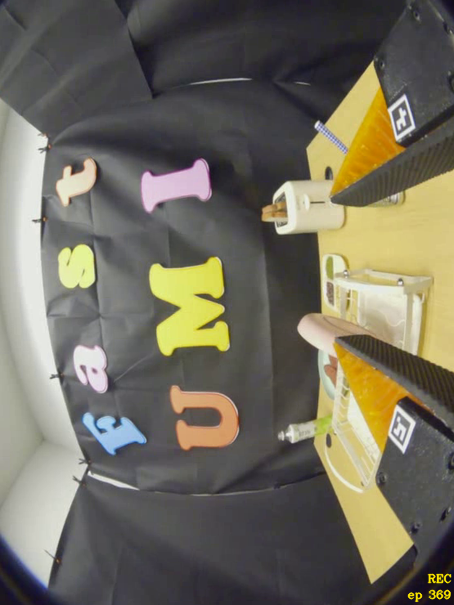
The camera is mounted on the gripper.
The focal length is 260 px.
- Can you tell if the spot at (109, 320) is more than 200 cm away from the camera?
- no
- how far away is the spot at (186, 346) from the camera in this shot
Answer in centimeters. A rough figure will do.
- 97 cm
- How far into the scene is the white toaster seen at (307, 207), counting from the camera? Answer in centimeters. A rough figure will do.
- 55 cm
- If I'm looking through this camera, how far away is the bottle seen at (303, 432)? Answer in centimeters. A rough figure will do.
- 69 cm
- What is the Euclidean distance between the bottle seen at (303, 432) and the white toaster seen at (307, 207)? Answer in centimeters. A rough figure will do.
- 63 cm
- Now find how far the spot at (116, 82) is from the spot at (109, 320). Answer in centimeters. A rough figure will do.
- 95 cm
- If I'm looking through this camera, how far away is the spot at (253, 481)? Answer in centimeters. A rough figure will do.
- 101 cm
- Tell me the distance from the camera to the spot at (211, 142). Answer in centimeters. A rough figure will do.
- 85 cm
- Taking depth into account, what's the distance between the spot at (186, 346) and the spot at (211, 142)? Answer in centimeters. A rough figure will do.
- 77 cm
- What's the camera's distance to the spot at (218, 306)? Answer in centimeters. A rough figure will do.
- 94 cm
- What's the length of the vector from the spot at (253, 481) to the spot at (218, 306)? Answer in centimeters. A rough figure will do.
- 85 cm
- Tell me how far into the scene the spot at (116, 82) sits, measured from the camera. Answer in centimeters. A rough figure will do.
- 64 cm
